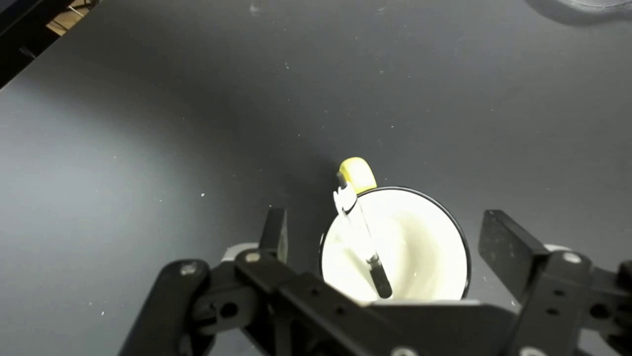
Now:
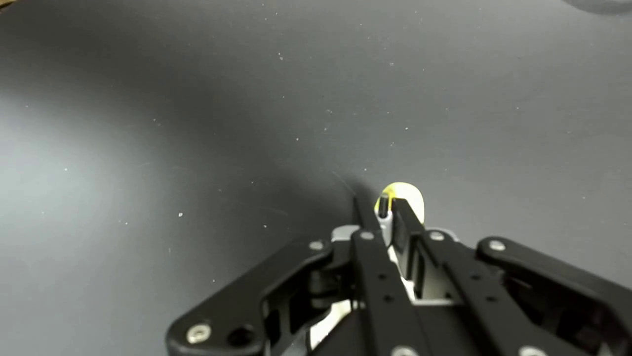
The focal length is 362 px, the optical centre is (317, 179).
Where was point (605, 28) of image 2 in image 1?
[580, 38]
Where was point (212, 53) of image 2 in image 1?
[231, 63]
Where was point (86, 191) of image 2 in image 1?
[130, 174]
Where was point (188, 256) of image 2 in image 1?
[208, 228]
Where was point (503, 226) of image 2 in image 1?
[474, 211]
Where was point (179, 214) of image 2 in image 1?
[202, 194]
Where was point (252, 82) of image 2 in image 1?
[263, 87]
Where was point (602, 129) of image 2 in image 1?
[570, 129]
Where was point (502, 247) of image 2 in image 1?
on the gripper
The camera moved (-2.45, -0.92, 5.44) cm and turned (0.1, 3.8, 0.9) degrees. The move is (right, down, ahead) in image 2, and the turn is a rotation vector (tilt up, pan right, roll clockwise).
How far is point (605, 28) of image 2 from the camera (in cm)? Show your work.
Match in image 1: (580, 38)
Lens distortion: small
Corrected for the turn = (580, 38) rotated by (-0.1, -3.8, -0.9) degrees = (543, 41)
Disparity in x = 543 − 605 = -62 px
Pixels from centre = 543 − 317 = 226 px
Depth = (focal length × move right − pixels from centre × move ahead) / disparity = (362 × (-2.45) − 226 × 5.44) / (-62) = (-886.9 − 1229.44) / (-62) = -2116.34 / (-62) = 34.1 cm
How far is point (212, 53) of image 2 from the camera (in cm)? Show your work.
Match in image 1: (231, 63)
Lens distortion: small
Corrected for the turn = (231, 63) rotated by (-0.1, -3.8, -0.9) degrees = (203, 63)
Disparity in y = 63 − 53 = 10 px
Pixels from centre = 63 − 179 = -116 px
Depth = (focal length × move down − pixels from centre × move ahead) / disparity = (362 × (-0.92) − (-116) × 5.44) / 10 = (-333.04 − (-631.04)) / 10 = 298 / 10 = 29.8 cm
